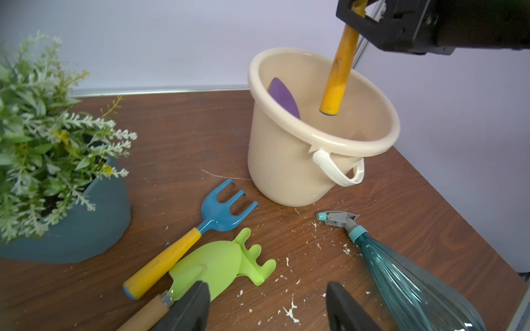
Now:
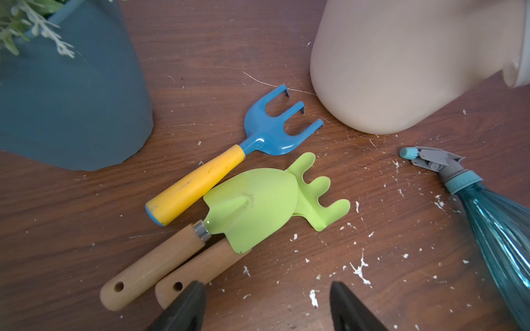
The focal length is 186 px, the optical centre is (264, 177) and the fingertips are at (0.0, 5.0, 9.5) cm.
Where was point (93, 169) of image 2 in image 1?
[79, 261]
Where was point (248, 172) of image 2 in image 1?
[204, 246]
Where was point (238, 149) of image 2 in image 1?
[195, 231]
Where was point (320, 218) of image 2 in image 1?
[259, 275]
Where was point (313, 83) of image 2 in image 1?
[250, 175]
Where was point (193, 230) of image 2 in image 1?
[160, 299]
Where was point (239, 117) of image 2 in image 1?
[198, 203]
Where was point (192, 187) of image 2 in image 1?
[160, 265]
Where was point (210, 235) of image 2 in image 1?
[173, 302]
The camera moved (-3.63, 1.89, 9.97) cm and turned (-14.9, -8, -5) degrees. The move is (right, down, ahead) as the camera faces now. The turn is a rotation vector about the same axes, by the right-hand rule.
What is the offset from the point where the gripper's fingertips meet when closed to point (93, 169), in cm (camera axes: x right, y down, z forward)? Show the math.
Match in image 1: (79, 261)
Lens distortion: small
Without the rotation = (79, 261) rotated by (14.9, 8, 5) degrees = (130, 190)
Disparity in x = 130 - 93 = 37 px
Pixels from centre = 130 - 264 = -134 px
Depth = (focal length × move right - pixels from centre × move ahead) / disparity = (186 × (-3.63) - (-134) × 9.97) / 37 = (-675.18 - (-1335.98)) / 37 = 660.8 / 37 = 17.9 cm
Right of the camera = (x - centre x) × depth / focal length = (93 - 264) × 17.9 / 186 = -16.5 cm
Down from the camera = (y - centre y) × depth / focal length = (169 - 177) × 17.9 / 186 = -0.8 cm
From the fingertips = (right, down, depth) - fingertips = (-16.5, -0.8, 17.9) - (0.0, 5.0, 9.5) = (-16.5, -5.8, 8.4) cm
Between the fingers? no
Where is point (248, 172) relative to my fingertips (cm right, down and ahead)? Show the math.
Match in image 1: (204, 246)
Lens distortion: small, but non-square pixels can throw off triangulation
Depth ≈ 20.1 cm
Right of the camera = (x - centre x) × depth / focal length = (248 - 264) × 20.1 / 186 = -1.7 cm
Down from the camera = (y - centre y) × depth / focal length = (172 - 177) × 20.1 / 186 = -0.5 cm
From the fingertips = (right, down, depth) - fingertips = (-1.7, -0.5, 20.1) - (0.0, 5.0, 9.5) = (-1.7, -5.5, 10.6) cm
Between the fingers? no
